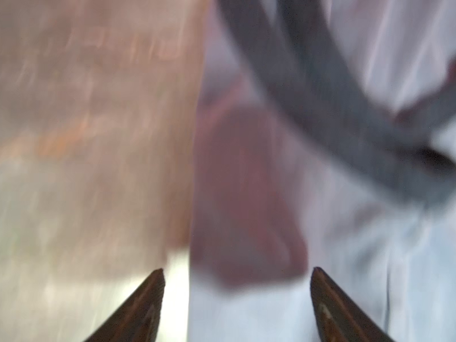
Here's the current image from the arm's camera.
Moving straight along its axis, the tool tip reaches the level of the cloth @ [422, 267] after 1.1 centimeters.
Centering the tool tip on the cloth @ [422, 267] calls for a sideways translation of 10.6 centimeters right.
